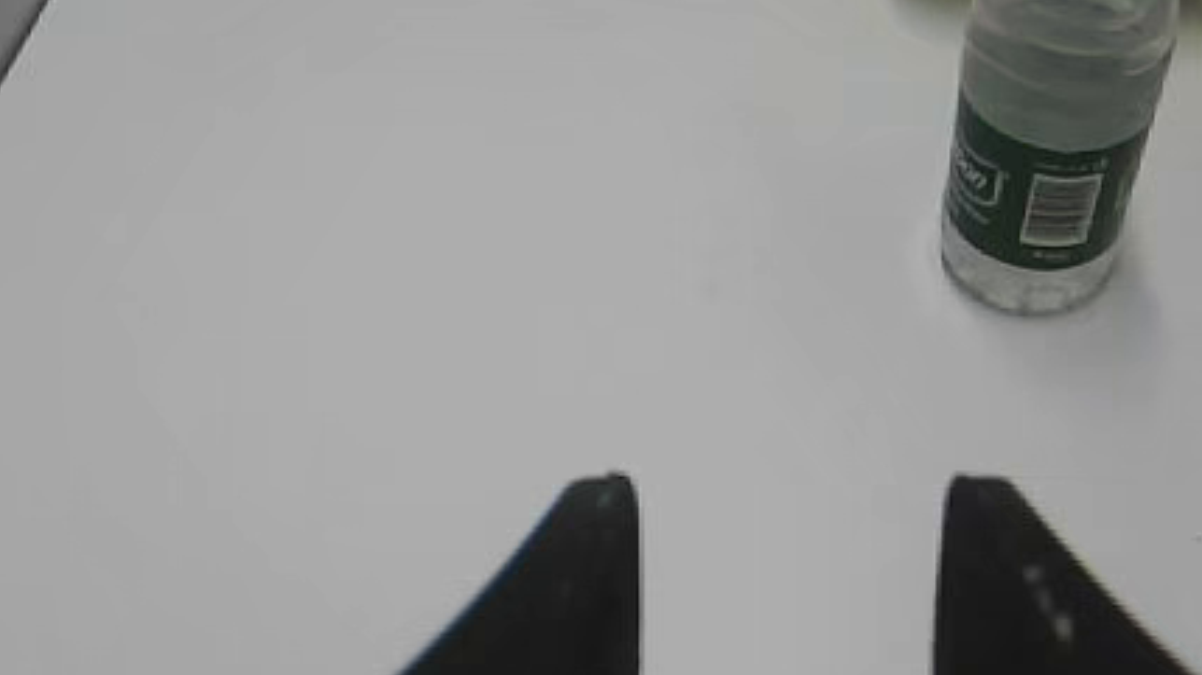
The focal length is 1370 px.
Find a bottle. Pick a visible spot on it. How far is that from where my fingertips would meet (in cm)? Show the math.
Where the fingertips would meet: at (784, 618), depth ≈ 12.0 cm
Bottle: at (1074, 9), depth ≈ 36.8 cm
Ahead = object depth - fingertip depth = 36.8 - 12.0 = 24.8 cm
Right of the fingertips ≈ 8.3 cm
Down from the fingertips ≈ -8.9 cm
Straight-line distance = √(ahead² + right² + down²) = √(24.8² + 8.3² + (-8.9)²) = 27.6 cm
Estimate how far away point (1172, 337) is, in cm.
44.0
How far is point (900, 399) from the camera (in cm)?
42.3
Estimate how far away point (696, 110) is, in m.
0.517
